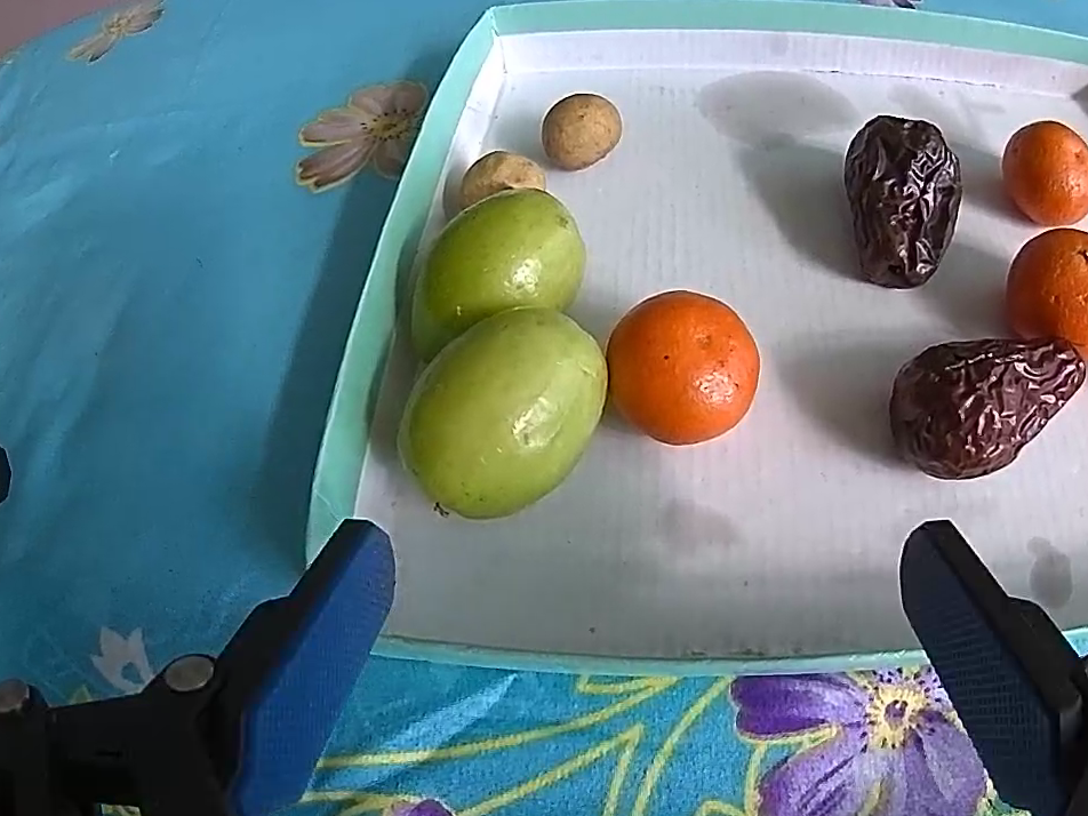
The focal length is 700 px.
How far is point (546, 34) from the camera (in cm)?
25.8
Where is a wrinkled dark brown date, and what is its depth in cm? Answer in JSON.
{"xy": [966, 406], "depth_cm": 14.7}
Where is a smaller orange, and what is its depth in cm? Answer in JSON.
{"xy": [1048, 168], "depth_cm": 19.2}
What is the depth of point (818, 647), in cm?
14.2
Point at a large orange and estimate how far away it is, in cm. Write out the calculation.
Pixel: (680, 353)
Opposite edges: (683, 292), (683, 444)
Size in the image = 444 - 292 = 152 px
True size: about 3.4 cm
Depth = focal length * true size / size in the image = 700 * 3.4 / 152 = 15.7 cm
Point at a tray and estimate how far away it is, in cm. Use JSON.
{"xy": [750, 550], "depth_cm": 15.5}
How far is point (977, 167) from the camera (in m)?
0.23
